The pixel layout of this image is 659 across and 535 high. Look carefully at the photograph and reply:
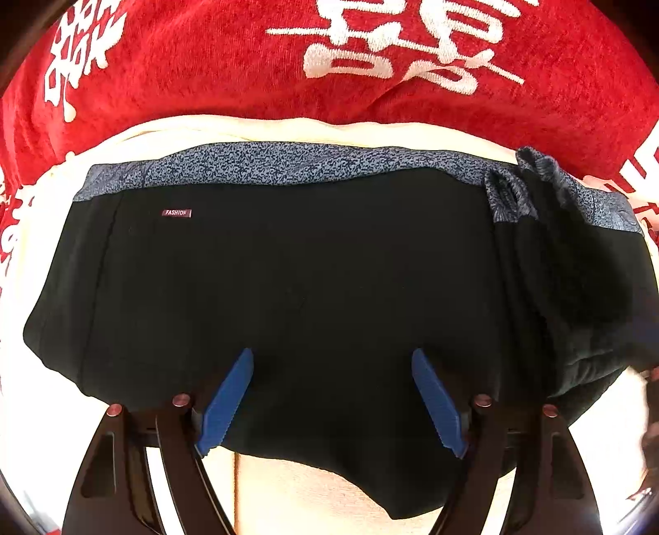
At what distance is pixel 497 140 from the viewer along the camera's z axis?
17.1cm

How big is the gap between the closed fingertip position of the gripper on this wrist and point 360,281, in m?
0.038

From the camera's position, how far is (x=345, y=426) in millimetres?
109

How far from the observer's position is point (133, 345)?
0.119m

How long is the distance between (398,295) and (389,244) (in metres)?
0.029

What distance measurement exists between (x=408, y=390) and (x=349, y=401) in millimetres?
30

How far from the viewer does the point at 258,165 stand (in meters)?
0.148

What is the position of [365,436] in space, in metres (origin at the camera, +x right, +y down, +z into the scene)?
(0.016, 0.075, 0.105)

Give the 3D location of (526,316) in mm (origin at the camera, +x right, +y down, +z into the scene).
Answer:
(107, 20, 108)

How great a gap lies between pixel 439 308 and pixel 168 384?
0.155m

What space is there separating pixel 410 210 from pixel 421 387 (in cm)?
9.9

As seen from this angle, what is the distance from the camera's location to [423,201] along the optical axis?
14.3cm

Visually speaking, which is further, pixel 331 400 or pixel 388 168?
pixel 388 168

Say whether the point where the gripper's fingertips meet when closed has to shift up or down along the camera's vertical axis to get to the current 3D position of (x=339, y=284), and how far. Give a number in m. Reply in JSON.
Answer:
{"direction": "up", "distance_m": 0.033}

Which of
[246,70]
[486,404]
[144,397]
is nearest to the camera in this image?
[486,404]

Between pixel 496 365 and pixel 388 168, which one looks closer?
pixel 496 365

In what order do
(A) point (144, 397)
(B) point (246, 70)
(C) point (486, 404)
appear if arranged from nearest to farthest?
(C) point (486, 404), (A) point (144, 397), (B) point (246, 70)

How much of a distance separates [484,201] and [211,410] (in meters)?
0.187

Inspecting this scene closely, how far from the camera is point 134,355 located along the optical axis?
117 mm

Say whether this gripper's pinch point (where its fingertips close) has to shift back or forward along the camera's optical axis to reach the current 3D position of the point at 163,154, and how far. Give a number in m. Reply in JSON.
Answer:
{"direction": "forward", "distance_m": 0.049}

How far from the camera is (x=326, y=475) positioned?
119 mm

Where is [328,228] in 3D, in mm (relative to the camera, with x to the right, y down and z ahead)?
(-2, -30, 145)

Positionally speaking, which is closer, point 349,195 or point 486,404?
point 486,404

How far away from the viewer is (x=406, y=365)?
117 millimetres

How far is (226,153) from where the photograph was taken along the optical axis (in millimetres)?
140

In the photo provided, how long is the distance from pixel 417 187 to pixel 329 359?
115mm

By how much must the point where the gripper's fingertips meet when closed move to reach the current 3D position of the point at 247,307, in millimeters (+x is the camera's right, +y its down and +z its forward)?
(-45, -20, 2)
